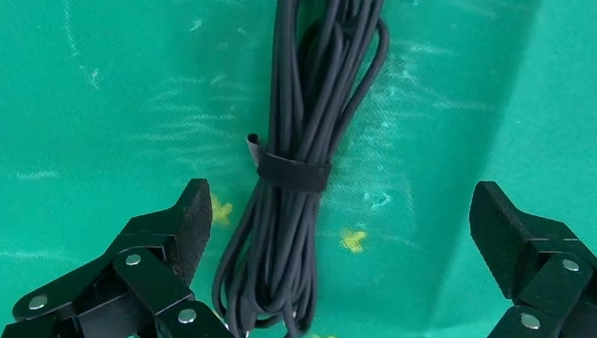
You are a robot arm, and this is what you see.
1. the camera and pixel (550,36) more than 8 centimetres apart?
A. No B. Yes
B
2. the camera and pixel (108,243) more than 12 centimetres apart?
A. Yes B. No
A
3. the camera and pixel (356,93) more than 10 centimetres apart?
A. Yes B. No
A
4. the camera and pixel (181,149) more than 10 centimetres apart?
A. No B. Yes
B
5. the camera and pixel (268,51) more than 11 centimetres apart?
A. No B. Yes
B
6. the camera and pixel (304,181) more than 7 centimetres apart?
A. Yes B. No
A
